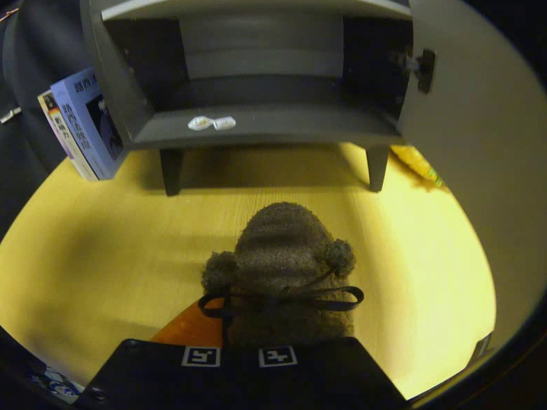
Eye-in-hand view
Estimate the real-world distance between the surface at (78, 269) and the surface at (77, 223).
10.0 cm
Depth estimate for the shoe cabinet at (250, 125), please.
23.1 cm
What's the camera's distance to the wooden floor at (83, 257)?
23.5 cm
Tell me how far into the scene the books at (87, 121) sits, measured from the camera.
26.7 cm
